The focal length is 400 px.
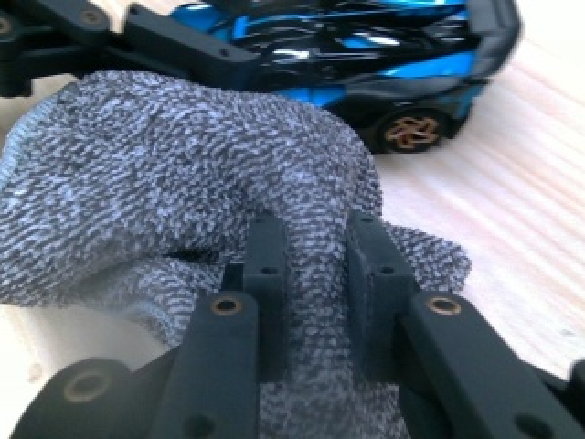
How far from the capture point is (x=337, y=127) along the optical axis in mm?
101

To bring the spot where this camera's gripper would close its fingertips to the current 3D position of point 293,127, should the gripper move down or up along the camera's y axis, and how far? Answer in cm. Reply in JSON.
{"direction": "up", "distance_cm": 2.8}

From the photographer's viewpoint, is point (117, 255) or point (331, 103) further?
point (331, 103)

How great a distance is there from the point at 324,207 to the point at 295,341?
29mm

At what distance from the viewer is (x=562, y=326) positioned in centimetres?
11.2

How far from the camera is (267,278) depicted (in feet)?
0.227

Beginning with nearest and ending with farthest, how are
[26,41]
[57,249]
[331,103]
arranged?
[57,249]
[26,41]
[331,103]

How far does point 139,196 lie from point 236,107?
0.030 m

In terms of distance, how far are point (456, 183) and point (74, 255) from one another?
0.117m

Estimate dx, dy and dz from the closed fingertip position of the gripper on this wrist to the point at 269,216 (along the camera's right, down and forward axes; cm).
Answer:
(-0.9, -0.7, -2.4)

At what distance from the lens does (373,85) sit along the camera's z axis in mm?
126

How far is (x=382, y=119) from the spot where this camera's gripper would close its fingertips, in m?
0.050

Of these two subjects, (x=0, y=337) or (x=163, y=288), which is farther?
(x=0, y=337)

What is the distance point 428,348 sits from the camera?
60 mm

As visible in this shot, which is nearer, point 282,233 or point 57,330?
point 282,233

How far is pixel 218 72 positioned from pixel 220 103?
0.107 ft

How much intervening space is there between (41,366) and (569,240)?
0.567 feet

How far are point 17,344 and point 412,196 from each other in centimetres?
14.6

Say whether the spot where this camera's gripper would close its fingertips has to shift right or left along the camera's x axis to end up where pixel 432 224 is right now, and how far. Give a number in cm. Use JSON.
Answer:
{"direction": "right", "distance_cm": 4.1}

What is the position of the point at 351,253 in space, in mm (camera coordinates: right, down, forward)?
(12, 7, 83)

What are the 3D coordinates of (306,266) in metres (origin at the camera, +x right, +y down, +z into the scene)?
(0.003, 0.010, 0.083)

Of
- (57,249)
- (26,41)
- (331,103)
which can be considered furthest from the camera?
(331,103)

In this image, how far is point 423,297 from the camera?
70 millimetres

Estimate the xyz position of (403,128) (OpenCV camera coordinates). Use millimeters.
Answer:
(37, -30, 134)

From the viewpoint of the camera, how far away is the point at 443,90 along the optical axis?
122 millimetres

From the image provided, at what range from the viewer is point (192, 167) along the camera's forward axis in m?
0.085

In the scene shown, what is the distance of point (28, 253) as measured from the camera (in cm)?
7.4
